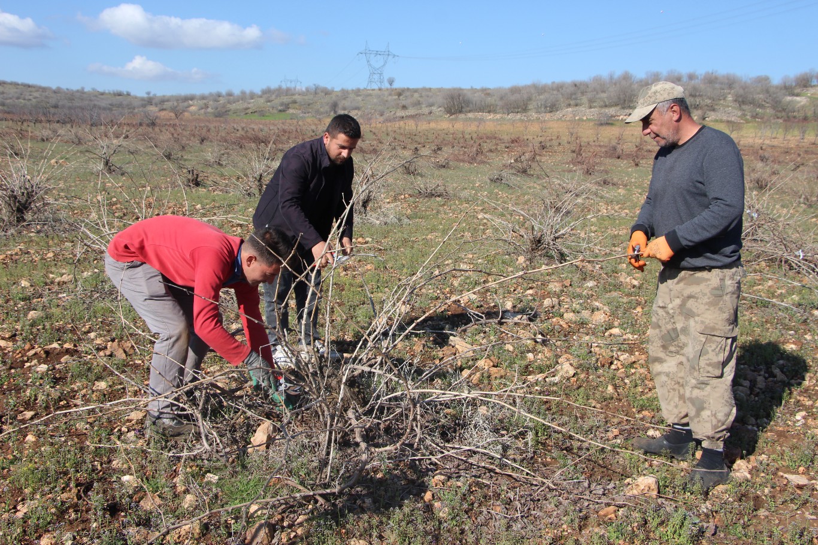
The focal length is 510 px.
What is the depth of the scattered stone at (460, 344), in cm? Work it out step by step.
Edges: (449, 336), (470, 351)
Physical span ≈ 19.2 cm
Span in the image = sqrt((470 - 449)^2 + (351 - 336)^2) = 26 px
Depth = focal length * physical span / span in the image = 510 * 19.2 / 26 = 376.6 cm
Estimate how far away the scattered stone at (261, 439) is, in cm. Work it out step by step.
Edges: (269, 421), (250, 453)
Physical span ≈ 19.1 cm
Span in the image = sqrt((269 - 250)^2 + (453 - 421)^2) = 37 px
Depth = focal length * physical span / span in the image = 510 * 19.1 / 37 = 263.3 cm
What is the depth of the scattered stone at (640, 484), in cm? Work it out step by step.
Edges: (625, 490), (658, 491)
Physical span ≈ 16.1 cm
Span in the image = sqrt((658 - 625)^2 + (491 - 490)^2) = 33 px
Depth = focal length * physical span / span in the image = 510 * 16.1 / 33 = 248.8 cm
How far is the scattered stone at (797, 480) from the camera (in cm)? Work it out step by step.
Edges: (780, 474), (810, 481)
Physical span ≈ 16.1 cm
Span in the image = sqrt((810 - 780)^2 + (481 - 474)^2) = 31 px
Depth = focal length * physical span / span in the image = 510 * 16.1 / 31 = 264.9 cm
